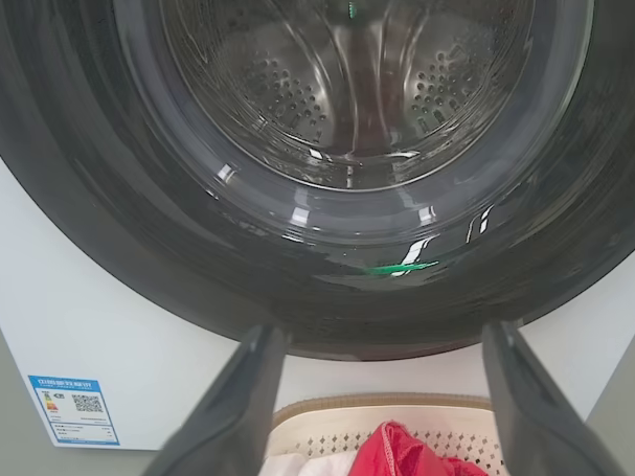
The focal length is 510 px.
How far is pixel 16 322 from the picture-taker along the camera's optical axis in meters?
0.48

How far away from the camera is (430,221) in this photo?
42.7 centimetres

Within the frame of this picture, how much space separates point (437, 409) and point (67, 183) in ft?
1.31

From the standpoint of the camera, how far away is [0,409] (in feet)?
2.05

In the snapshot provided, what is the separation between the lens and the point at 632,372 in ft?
2.58

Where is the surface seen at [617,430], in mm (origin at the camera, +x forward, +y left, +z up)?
(679, -444, -284)

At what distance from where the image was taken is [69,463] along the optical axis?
1.879ft

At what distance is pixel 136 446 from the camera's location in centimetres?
55.5

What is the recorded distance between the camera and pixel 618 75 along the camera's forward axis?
34.7cm

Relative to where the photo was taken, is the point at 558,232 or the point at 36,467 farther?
the point at 36,467

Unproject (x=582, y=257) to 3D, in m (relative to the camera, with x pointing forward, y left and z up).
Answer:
(0.387, -0.213, -0.015)

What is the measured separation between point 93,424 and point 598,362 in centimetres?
51.9

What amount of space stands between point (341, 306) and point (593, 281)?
0.21 m

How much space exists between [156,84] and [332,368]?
0.31 m

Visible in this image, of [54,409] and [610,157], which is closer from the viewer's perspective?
[610,157]

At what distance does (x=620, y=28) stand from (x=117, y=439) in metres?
0.59

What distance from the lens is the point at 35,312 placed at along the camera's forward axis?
1.546 ft

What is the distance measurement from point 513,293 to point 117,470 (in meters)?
0.47

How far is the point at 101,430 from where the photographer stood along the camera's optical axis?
0.55 metres

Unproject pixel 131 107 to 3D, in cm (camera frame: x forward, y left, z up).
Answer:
(37.3, 12.4, 8.8)

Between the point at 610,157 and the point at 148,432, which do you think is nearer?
the point at 610,157
